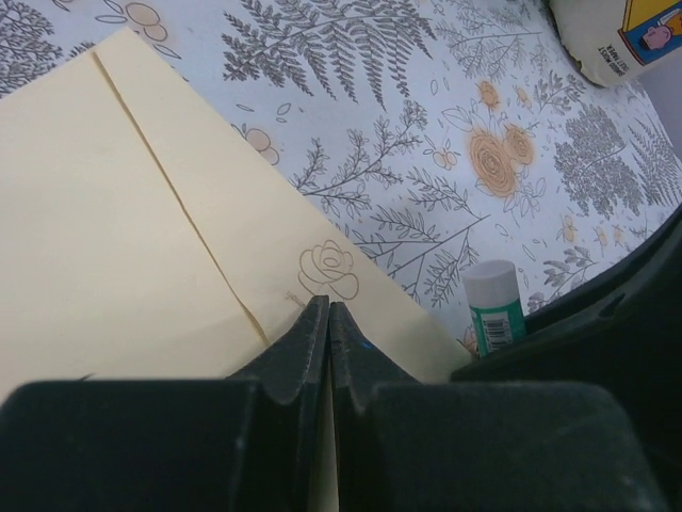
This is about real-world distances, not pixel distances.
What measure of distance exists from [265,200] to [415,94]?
4.81 inches

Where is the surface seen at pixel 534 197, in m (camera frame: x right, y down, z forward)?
(0.129, -0.040, 0.266)

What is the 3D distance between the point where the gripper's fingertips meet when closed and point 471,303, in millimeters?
56

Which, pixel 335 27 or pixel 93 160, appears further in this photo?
pixel 335 27

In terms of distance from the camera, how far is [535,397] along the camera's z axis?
33 millimetres

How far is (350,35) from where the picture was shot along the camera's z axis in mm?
212

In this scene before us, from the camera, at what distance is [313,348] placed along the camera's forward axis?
0.098m

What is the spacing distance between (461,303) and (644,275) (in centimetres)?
9.4

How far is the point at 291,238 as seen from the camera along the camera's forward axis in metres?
0.156

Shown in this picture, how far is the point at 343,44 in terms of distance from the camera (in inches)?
8.18

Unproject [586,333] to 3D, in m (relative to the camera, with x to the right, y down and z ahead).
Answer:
(0.074, 0.021, 0.120)

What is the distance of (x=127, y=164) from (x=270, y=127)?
0.059 m

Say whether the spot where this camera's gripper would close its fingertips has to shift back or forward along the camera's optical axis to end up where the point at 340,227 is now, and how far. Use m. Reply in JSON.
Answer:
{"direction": "forward", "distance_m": 0.023}

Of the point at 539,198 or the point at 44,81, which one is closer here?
the point at 44,81

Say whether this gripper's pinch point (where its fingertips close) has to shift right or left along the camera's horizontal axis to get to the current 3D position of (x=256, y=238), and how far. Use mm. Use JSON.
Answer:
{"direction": "left", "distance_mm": 26}

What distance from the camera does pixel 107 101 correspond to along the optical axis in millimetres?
134

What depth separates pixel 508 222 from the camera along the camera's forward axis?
0.794 feet

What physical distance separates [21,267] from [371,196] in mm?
130

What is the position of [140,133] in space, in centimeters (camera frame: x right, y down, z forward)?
(-6.3, -4.1, 13.7)

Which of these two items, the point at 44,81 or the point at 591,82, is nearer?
the point at 44,81

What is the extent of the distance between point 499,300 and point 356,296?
0.053 m

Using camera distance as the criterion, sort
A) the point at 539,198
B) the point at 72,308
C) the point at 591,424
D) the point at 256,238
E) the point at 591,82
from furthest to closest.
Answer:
the point at 591,82
the point at 539,198
the point at 256,238
the point at 72,308
the point at 591,424

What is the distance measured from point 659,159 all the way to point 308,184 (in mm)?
440

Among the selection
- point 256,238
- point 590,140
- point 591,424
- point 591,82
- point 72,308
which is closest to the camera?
point 591,424

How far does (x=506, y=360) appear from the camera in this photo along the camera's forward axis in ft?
0.489

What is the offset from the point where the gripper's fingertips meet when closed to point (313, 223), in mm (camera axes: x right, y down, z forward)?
(-6, -32, 14)

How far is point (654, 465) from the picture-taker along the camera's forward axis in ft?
0.378
